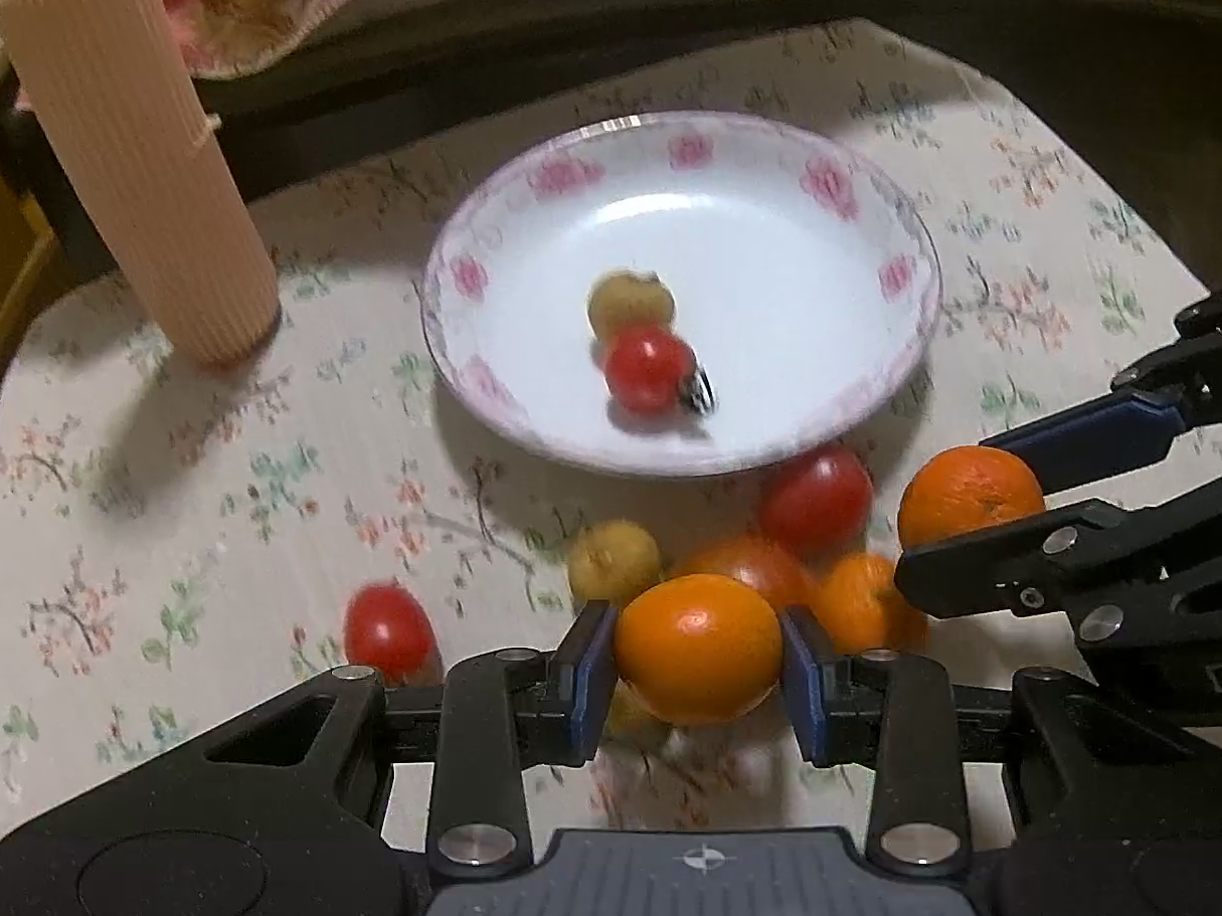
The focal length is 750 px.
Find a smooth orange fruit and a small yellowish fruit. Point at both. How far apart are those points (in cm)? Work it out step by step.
Smooth orange fruit: pixel (698, 648), depth ≈ 13.6 cm
Small yellowish fruit: pixel (631, 301), depth ≈ 24.5 cm
Gap in the image plane ≈ 8.9 cm
Depth gap = 24.5 − 13.6 = 10.9 cm
Distance = √(gap in the image plane² + depth gap²) = √(8.9² + 10.9²) = 14.1 cm
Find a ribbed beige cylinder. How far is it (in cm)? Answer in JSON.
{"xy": [138, 153], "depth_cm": 18.6}
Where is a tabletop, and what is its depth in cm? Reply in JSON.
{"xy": [153, 475], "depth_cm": 23.8}
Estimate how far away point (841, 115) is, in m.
0.352
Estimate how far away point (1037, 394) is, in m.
0.253
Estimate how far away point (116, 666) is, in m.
0.192
